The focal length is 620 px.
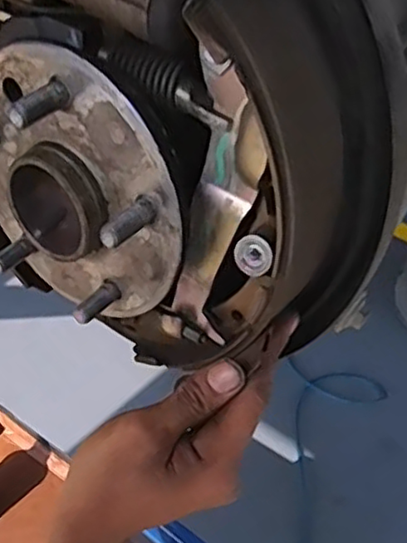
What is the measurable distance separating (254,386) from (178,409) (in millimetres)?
42

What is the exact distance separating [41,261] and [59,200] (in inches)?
2.11

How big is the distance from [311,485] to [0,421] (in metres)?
1.38

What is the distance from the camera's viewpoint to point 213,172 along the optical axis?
0.33 meters

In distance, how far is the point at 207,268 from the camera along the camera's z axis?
35.6cm

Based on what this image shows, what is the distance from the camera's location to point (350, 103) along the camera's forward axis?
12.32 inches

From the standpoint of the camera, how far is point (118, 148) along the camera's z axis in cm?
31.3

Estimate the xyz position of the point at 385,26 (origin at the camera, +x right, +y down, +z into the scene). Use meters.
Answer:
(0.068, -0.091, 0.295)

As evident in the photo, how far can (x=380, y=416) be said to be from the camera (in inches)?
85.43

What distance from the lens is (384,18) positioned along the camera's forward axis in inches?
11.58

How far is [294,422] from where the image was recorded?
2172mm

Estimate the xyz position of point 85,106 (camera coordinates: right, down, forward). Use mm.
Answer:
(-57, -74, 314)

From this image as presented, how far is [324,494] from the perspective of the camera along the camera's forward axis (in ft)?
6.89

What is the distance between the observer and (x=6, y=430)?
106.1 cm

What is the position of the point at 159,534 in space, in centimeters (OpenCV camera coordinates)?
(-6.4, 41.9, 94.0)

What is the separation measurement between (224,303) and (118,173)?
101mm
